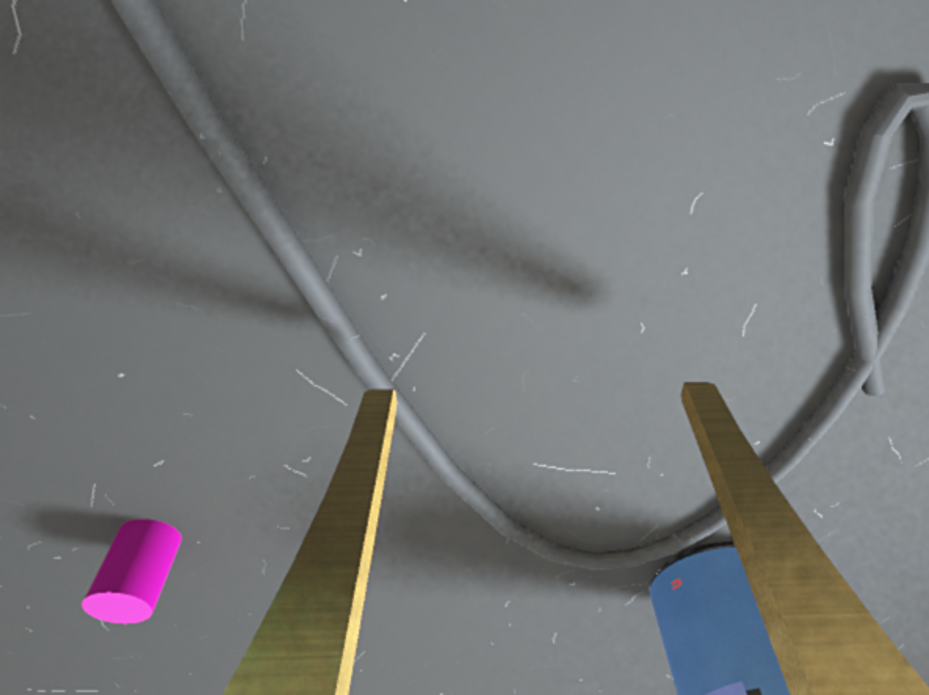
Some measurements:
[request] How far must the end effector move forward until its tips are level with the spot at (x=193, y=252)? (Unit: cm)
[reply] 1.8 centimeters
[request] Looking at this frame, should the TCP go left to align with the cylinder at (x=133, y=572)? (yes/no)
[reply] Yes
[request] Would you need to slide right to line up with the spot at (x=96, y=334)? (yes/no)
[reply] No
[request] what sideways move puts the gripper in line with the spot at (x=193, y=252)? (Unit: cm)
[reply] Left 8.1 centimeters
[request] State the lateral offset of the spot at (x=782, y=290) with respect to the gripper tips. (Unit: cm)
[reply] Right 6.6 centimeters
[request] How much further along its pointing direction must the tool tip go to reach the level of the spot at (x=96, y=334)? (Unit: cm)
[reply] 1.7 centimeters
